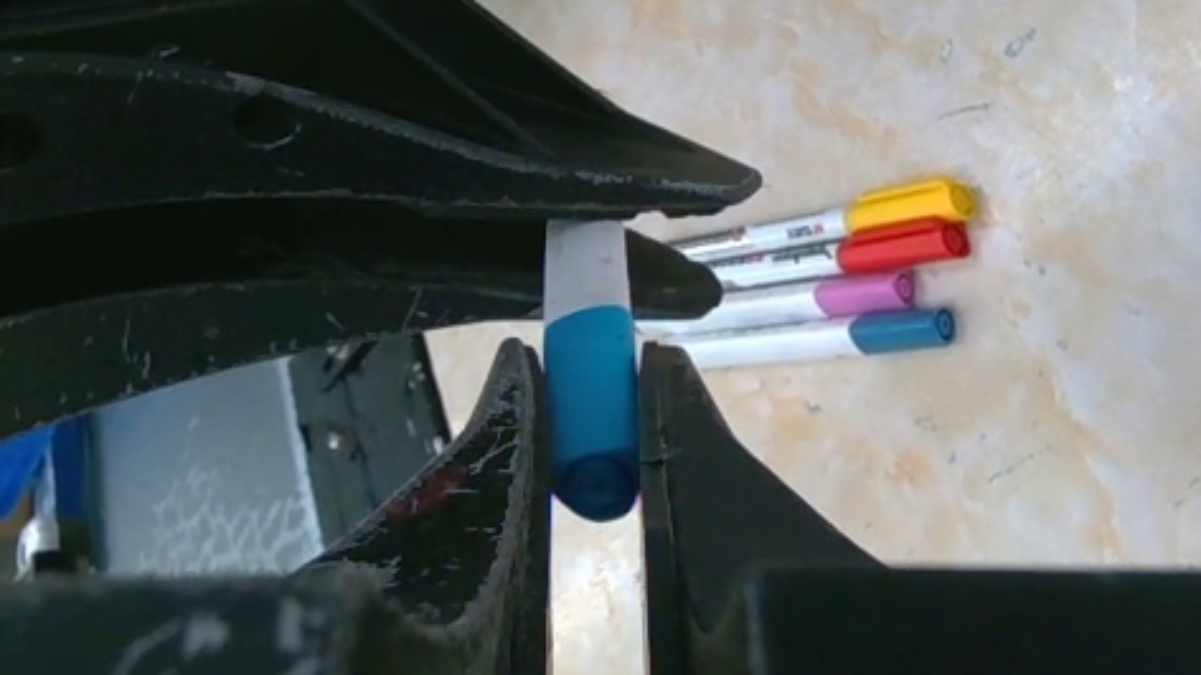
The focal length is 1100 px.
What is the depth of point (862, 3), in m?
0.373
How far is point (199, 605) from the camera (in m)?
0.034
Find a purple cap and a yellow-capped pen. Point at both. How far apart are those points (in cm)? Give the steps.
Purple cap: pixel (874, 293), depth: about 33.6 cm
Yellow-capped pen: pixel (928, 199), depth: about 32.7 cm
Offset across the image: about 3.2 cm
Depth offset = 33.6 - 32.7 = 0.9 cm
Straight-line distance = sqrt(offset across the image^2 + depth offset^2) = sqrt(3.2^2 + 0.9^2) = 3.3 cm
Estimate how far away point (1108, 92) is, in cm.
30.2
